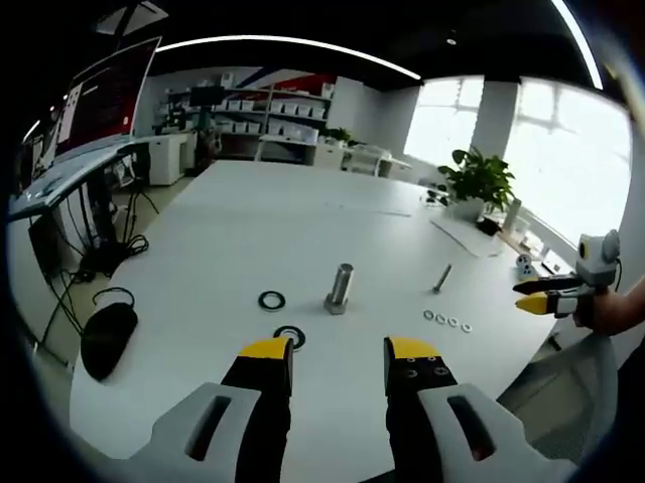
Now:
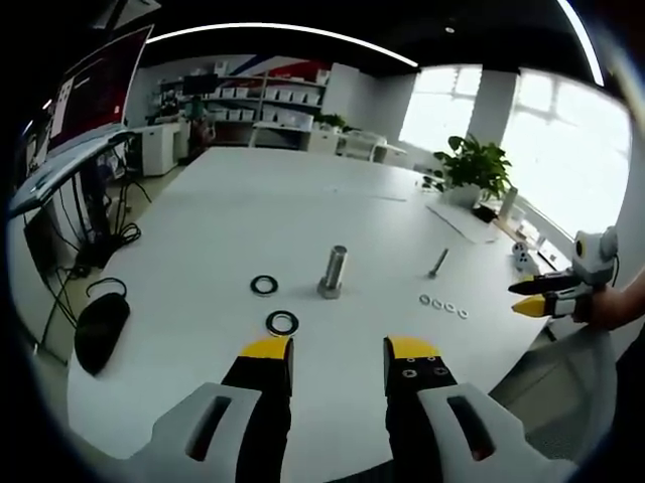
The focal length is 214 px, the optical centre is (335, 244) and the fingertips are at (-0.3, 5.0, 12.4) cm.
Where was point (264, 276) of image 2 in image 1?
[272, 291]
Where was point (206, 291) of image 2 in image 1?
[213, 305]
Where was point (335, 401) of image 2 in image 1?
[337, 410]
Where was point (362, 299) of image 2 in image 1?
[367, 314]
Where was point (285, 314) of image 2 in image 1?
[292, 329]
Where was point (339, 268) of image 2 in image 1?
[345, 284]
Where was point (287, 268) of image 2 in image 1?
[295, 283]
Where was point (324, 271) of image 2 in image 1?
[330, 287]
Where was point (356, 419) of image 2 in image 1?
[357, 426]
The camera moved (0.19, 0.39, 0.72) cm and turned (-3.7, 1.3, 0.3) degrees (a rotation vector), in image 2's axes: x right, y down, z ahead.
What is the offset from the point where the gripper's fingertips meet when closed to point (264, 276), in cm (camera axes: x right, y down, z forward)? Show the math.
Same point in image 1: (272, 291)
Lens distortion: small
Without the rotation = (272, 291) rotated by (3.7, -1.3, -0.3) degrees = (268, 277)
Parallax in x = 268 - 264 = 4 px, too small to triangulate
Depth ≈ 27.2 cm
Right of the camera ≈ -9.4 cm
Down from the camera ≈ 4.2 cm
Offset = (right, down, depth) - fingertips = (-9.4, 4.2, 27.2) - (-0.3, 5.0, 12.4) = (-9.1, -0.8, 14.8) cm
Between the fingers? no
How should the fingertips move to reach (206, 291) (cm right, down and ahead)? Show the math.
Same point in image 1: (213, 305)
Lens distortion: too large to triangulate
Depth ≈ 22.6 cm
Right of the camera ≈ -16.0 cm
Down from the camera ≈ 5.8 cm
Offset = (right, down, depth) - fingertips = (-16.0, 5.8, 22.6) - (-0.3, 5.0, 12.4) = (-15.7, 0.8, 10.2) cm
Between the fingers? no
